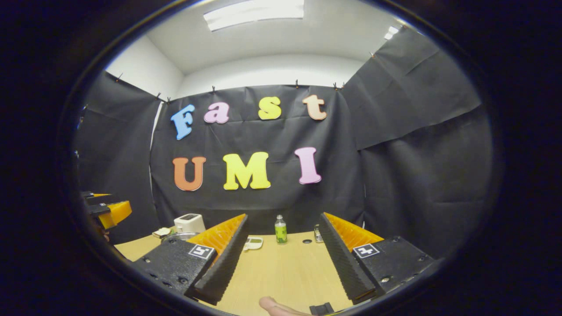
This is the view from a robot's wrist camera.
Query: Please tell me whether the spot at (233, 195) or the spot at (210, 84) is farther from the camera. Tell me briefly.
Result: My answer is the spot at (210, 84).
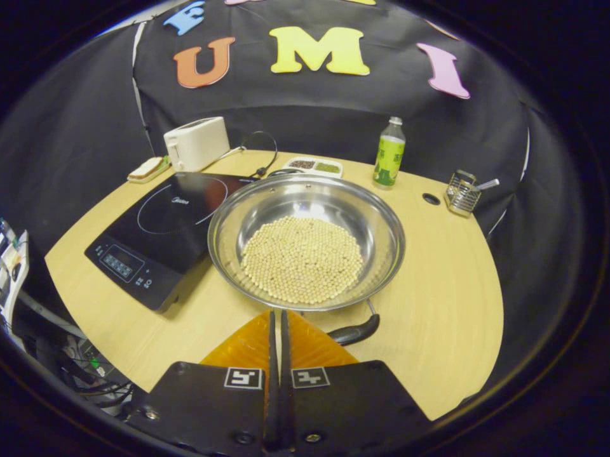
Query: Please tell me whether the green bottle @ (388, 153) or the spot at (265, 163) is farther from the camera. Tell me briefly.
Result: My answer is the spot at (265, 163).
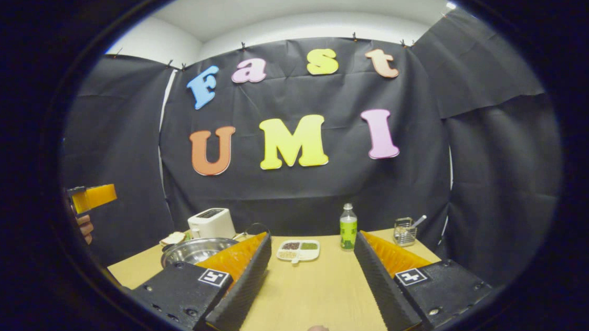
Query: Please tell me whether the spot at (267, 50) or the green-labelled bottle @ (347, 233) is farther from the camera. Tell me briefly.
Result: My answer is the spot at (267, 50).
